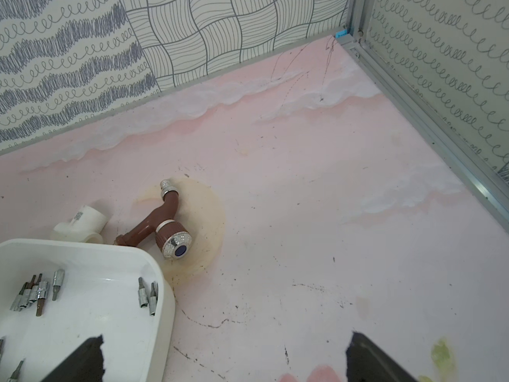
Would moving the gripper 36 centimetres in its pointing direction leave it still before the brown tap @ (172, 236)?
No.

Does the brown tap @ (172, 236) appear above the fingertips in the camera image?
Yes.

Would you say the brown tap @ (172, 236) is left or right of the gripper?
Left.

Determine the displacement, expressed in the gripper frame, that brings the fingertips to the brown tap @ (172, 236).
5.8 centimetres left; 7.7 centimetres down; 18.3 centimetres forward.

